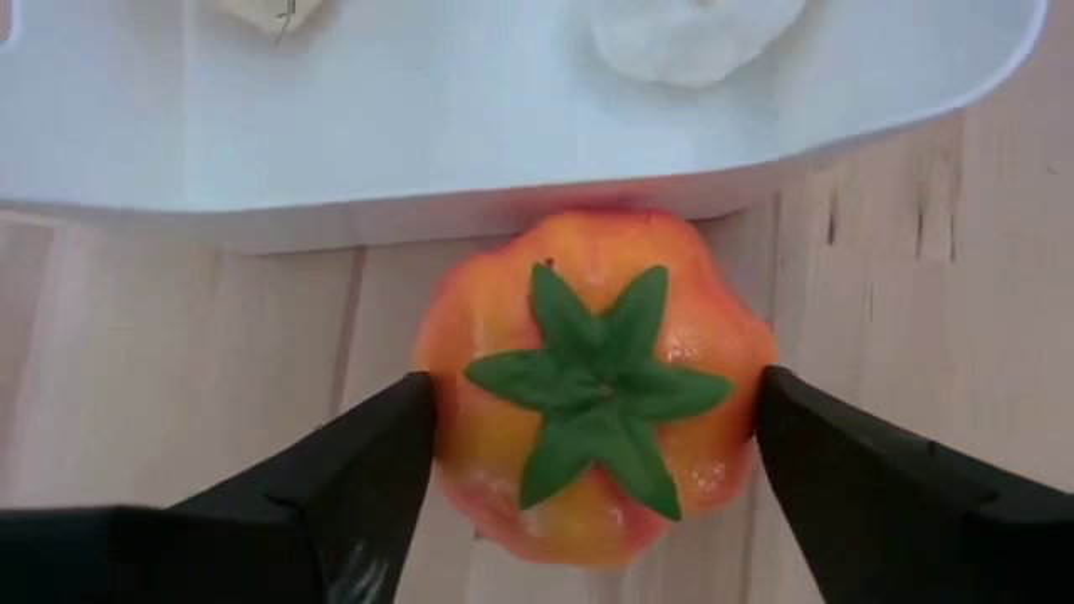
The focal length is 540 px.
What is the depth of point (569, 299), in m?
0.098
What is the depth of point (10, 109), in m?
0.109
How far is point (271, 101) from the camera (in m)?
0.142
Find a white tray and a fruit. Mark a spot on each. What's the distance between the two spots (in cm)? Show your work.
White tray: at (433, 118), depth ≈ 14.2 cm
Fruit: at (594, 349), depth ≈ 9.7 cm
Difference in the image plane ≈ 6.9 cm
Depth difference = 14.2 - 9.7 = 4.5 cm
Straight-line distance = √(difference in the image plane² + depth difference²) = √(6.9² + 4.5²) = 8.2 cm
